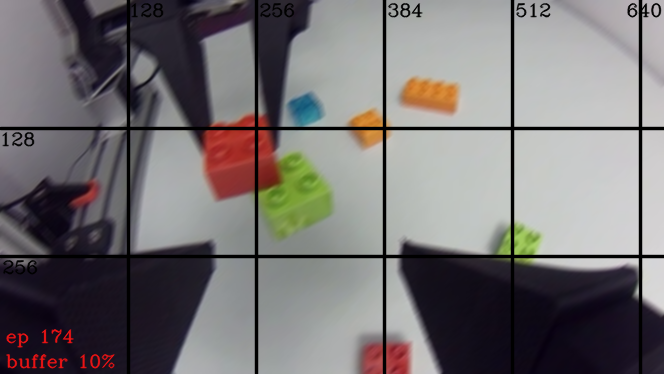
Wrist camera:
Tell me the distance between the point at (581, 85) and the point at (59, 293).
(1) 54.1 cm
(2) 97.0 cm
(1) 54.1 cm
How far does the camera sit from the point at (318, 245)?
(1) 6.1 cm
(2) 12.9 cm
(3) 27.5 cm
(3) 27.5 cm
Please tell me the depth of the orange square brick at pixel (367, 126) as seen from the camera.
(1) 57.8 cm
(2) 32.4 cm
(2) 32.4 cm
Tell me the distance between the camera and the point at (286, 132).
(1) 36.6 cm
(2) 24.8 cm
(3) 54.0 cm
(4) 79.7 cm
(1) 36.6 cm
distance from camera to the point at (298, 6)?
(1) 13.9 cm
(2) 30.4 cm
(1) 13.9 cm
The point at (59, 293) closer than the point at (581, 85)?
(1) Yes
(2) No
(1) Yes
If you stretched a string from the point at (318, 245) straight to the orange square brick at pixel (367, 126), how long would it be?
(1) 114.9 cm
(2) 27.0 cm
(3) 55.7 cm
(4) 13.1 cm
(4) 13.1 cm
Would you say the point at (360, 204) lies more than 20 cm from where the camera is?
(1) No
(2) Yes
(2) Yes
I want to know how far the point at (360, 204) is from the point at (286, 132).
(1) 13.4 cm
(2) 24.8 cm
(1) 13.4 cm
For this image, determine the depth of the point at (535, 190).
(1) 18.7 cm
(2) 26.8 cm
(2) 26.8 cm
